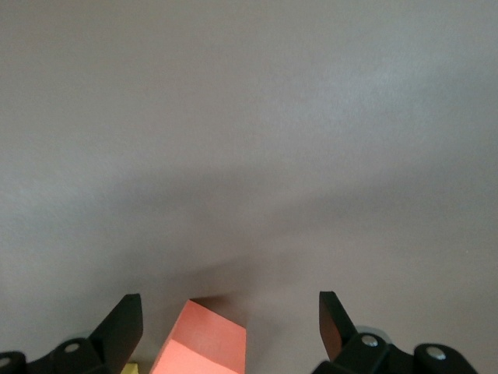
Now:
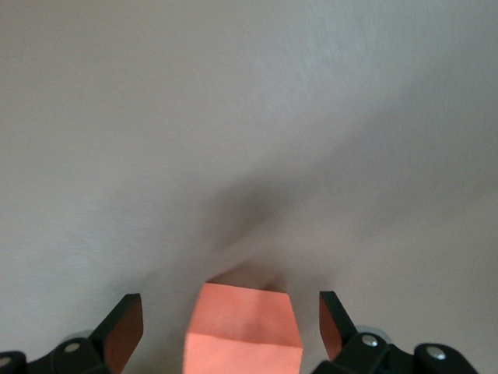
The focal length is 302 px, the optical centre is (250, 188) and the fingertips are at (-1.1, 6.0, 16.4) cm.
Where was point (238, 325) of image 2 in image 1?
[206, 344]
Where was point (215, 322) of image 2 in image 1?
[190, 336]
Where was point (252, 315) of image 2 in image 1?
[217, 339]
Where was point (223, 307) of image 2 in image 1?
[198, 325]
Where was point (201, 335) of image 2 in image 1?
[180, 344]
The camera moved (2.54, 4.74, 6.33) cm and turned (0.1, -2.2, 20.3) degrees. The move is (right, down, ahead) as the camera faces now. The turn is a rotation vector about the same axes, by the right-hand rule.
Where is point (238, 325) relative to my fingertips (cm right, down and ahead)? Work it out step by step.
Match in image 1: (206, 344)
Lens distortion: small
Corrected for the turn = (206, 344) rotated by (-0.1, 2.2, -20.3) degrees = (274, 348)
Disparity in x = 274 - 238 = 36 px
Pixels from centre = 274 - 250 = 24 px
Depth = (focal length · move right - pixels from centre · move ahead) / disparity = (302 · 2.54 - 24 · 6.33) / 36 = (767.08 - 151.92) / 36 = 615.16 / 36 = 17.1 cm
Right of the camera = (x - centre x) · depth / focal length = (238 - 250) · 17.1 / 302 = -0.7 cm
Down from the camera = (y - centre y) · depth / focal length = (325 - 188) · 17.1 / 302 = 7.8 cm
From the fingertips = (right, down, depth) - fingertips = (-0.7, 7.8, 17.1) - (-1.1, 6.0, 16.4) = (0.4, 1.8, 0.7) cm
Between the fingers? no
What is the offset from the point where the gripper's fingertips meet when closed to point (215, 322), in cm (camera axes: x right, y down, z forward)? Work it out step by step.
Match in image 1: (190, 336)
Lens distortion: small
Corrected for the turn = (190, 336) rotated by (-0.1, 2.2, -20.3) degrees = (257, 346)
Disparity in x = 257 - 215 = 42 px
Pixels from centre = 257 - 250 = 7 px
Depth = (focal length · move right - pixels from centre · move ahead) / disparity = (302 · 2.54 - 7 · 6.33) / 42 = (767.08 - 44.31) / 42 = 722.77 / 42 = 17.2 cm
Right of the camera = (x - centre x) · depth / focal length = (215 - 250) · 17.2 / 302 = -2.0 cm
Down from the camera = (y - centre y) · depth / focal length = (322 - 188) · 17.2 / 302 = 7.6 cm
From the fingertips = (right, down, depth) - fingertips = (-2.0, 7.6, 17.2) - (-1.1, 6.0, 16.4) = (-0.9, 1.6, 0.8) cm
Between the fingers? maybe
